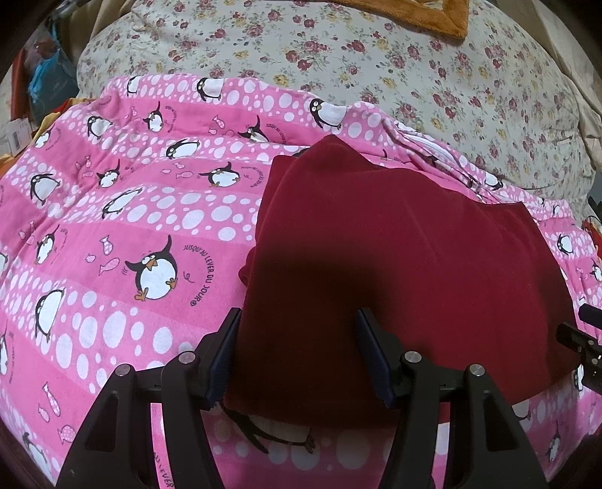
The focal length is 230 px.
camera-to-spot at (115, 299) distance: 118 mm.
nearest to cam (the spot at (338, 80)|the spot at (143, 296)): The spot at (143, 296).
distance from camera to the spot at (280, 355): 97 mm.
